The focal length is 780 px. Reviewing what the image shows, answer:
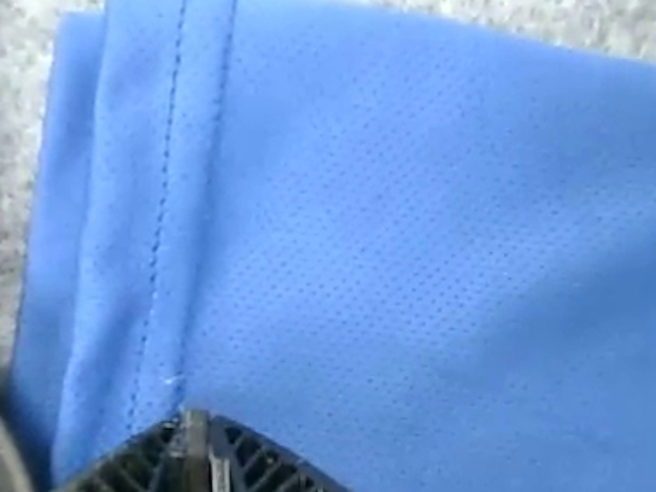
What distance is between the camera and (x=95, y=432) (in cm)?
11.5

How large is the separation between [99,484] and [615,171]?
0.089 m

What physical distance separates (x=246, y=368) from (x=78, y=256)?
3.1 cm

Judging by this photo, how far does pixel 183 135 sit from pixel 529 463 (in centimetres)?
7.3

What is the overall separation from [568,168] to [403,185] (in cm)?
2.5

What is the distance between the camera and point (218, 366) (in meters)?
0.119

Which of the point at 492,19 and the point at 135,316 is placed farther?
the point at 492,19

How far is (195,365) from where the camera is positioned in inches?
4.65

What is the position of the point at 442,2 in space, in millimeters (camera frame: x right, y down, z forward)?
(19, -40, 136)

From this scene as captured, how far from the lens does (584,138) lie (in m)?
0.126

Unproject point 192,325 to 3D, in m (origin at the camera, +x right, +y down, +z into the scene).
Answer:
(-0.021, 0.012, 0.118)

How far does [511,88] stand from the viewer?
0.125m

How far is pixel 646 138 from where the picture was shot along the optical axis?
128mm

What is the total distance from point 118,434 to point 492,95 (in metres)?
0.076

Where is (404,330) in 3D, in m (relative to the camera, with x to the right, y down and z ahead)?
(0.012, 0.013, 0.122)

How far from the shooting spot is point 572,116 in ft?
0.414

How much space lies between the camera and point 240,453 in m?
0.109

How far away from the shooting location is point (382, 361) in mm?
122

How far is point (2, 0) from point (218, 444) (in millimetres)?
80
